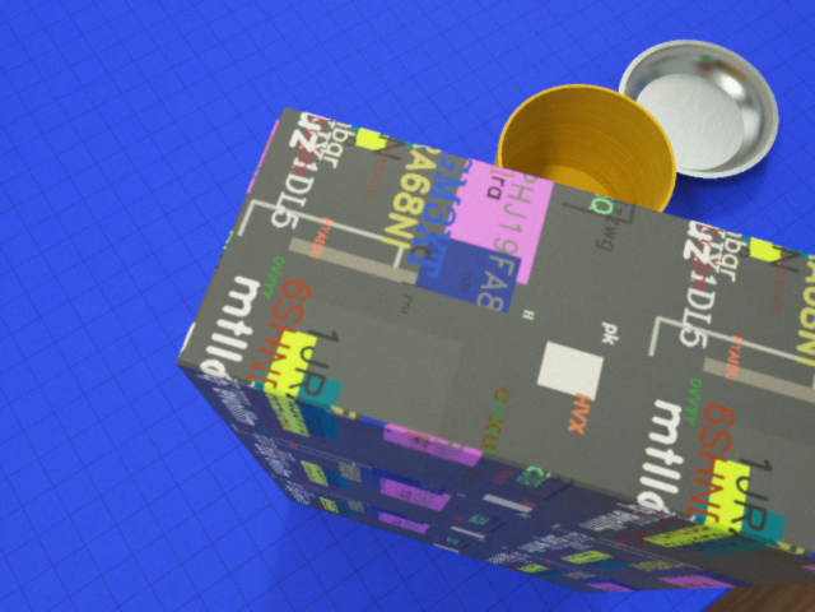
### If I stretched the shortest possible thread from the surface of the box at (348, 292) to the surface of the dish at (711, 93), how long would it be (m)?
0.16

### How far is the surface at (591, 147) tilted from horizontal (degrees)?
85

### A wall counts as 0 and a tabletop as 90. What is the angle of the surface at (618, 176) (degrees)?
6

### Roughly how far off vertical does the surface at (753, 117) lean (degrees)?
52

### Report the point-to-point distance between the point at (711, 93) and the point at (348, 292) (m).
0.37

